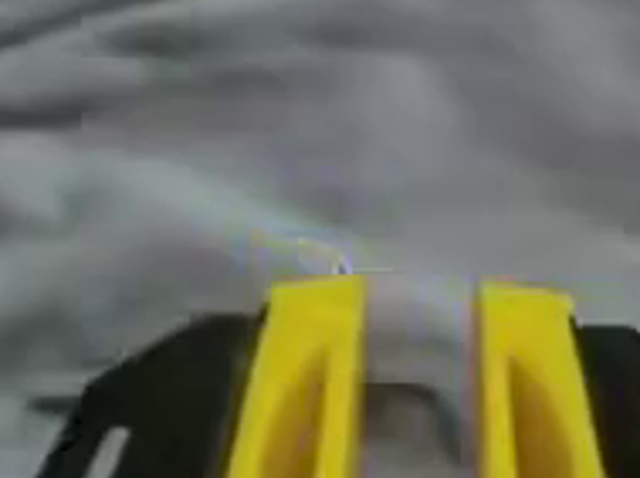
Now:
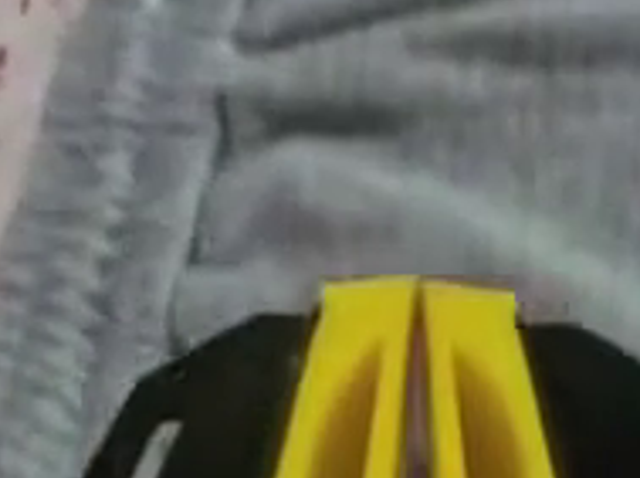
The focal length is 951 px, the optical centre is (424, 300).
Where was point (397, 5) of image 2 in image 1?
[91, 7]
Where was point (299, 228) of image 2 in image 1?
[9, 217]
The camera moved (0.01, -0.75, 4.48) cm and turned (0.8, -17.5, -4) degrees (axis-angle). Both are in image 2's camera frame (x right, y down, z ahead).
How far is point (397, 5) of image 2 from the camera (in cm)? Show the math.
Same point in image 1: (91, 7)
Lens distortion: too large to triangulate
Depth: about 30.6 cm
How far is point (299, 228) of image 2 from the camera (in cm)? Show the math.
Same point in image 1: (9, 217)
Lens distortion: too large to triangulate
Depth: about 27.4 cm
